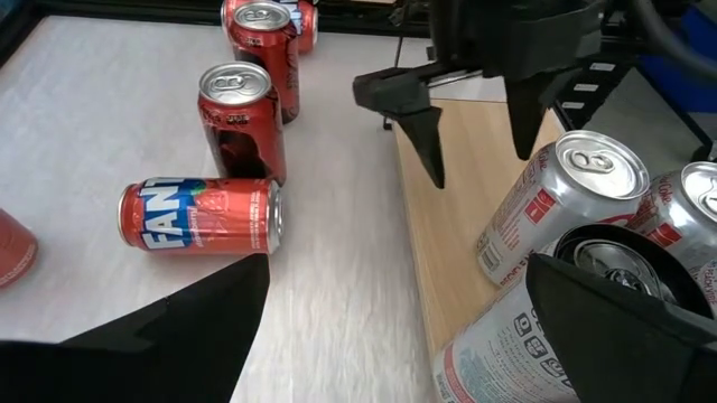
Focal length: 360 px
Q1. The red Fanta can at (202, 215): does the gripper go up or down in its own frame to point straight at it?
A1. You'd move down.

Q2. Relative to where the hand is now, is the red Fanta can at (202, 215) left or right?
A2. Should be left.

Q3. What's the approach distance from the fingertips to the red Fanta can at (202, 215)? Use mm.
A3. Looks like 165 mm.

